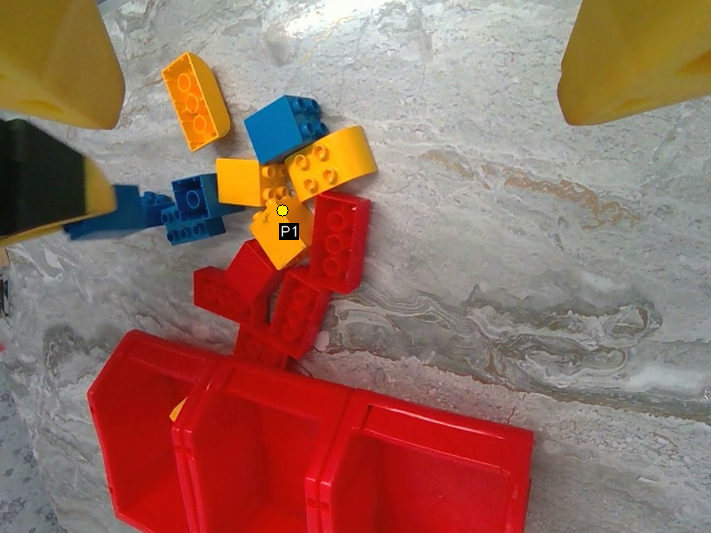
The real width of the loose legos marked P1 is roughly 43 mm.
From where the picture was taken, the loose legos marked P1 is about 297 mm away.
